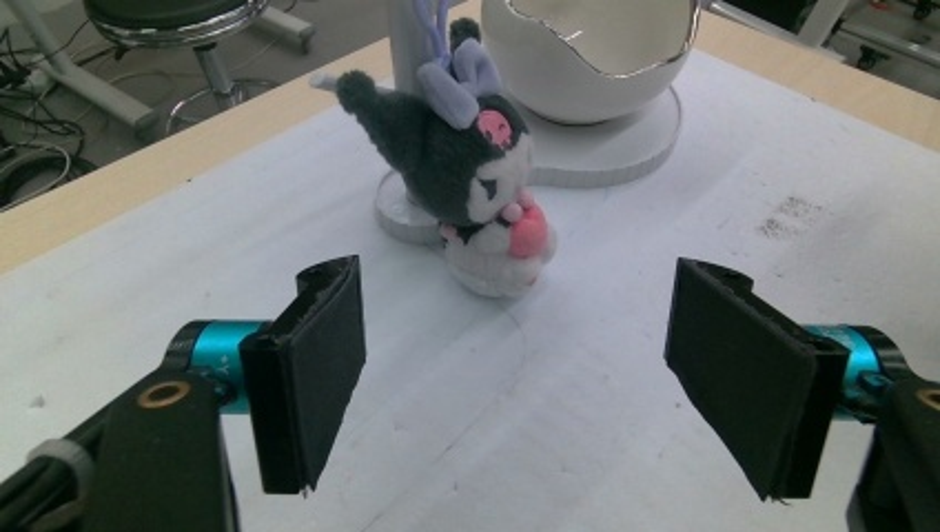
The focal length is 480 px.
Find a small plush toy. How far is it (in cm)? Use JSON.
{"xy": [451, 138], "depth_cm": 19.8}
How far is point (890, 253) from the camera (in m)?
0.29
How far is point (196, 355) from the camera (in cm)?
7.7
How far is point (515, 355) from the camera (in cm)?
24.2
